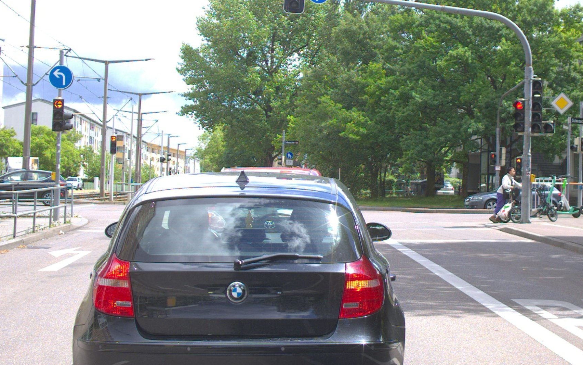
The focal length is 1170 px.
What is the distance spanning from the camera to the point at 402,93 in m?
64.9

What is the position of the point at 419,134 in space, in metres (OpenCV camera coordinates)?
(7.90, -2.95, 72.04)

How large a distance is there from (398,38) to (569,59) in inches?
463

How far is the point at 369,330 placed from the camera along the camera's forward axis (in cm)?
586

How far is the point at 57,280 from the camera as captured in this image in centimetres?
1473

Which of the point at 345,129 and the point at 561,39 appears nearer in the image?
the point at 561,39

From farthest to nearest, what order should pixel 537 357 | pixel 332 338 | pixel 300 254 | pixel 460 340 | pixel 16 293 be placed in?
pixel 16 293, pixel 460 340, pixel 537 357, pixel 300 254, pixel 332 338

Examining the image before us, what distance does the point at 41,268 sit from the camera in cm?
1662

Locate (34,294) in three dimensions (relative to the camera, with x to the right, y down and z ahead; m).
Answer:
(-2.89, 1.25, 13.21)

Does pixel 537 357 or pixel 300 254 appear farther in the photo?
pixel 537 357

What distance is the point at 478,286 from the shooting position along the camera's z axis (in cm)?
1478

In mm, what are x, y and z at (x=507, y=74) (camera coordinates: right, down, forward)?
(11950, -5900, 64645)

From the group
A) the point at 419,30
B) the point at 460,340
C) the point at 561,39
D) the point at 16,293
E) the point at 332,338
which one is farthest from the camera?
the point at 419,30

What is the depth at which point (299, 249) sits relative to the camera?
241 inches

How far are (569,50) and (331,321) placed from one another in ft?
176

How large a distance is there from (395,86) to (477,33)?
8611mm

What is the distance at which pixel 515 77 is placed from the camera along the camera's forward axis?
195ft

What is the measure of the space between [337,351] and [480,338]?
5008 mm

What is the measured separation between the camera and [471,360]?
358 inches

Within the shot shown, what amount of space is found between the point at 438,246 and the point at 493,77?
35.9m

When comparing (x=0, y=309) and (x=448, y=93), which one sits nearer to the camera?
(x=0, y=309)

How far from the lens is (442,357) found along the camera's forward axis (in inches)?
360

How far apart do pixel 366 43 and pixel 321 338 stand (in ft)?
215
